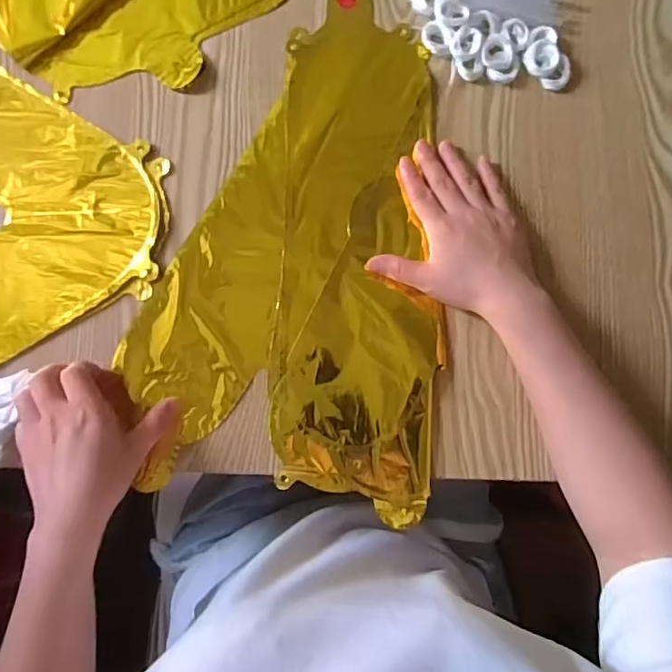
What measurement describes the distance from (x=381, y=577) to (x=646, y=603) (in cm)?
16.4

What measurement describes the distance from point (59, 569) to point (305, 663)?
0.616 ft

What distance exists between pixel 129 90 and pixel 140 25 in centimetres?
6.2

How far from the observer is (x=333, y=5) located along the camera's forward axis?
0.464 meters

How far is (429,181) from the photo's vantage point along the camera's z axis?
43.4 cm

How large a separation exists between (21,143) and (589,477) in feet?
1.728

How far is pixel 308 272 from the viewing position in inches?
17.18

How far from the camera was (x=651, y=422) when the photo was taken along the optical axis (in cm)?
43.0

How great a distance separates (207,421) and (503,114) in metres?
0.362

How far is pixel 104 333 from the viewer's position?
0.435 meters

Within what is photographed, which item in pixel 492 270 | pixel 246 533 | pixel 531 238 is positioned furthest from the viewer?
pixel 246 533

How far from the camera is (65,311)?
432 millimetres

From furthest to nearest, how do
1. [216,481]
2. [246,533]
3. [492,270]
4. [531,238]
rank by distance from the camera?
[216,481]
[246,533]
[531,238]
[492,270]

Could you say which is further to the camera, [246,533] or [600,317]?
[246,533]

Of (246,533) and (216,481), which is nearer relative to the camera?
(246,533)

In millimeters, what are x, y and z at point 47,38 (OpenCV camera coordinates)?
(-251, -259, 453)

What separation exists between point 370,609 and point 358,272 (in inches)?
9.92

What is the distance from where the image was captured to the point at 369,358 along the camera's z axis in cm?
43.1

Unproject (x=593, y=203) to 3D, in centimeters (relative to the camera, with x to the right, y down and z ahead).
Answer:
(21.8, -11.2, 44.8)

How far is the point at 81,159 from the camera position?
1.463ft

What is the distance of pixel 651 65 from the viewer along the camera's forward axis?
46.1cm

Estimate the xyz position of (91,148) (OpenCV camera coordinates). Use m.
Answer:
(-0.210, -0.160, 0.447)

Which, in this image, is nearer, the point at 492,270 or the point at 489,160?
the point at 492,270
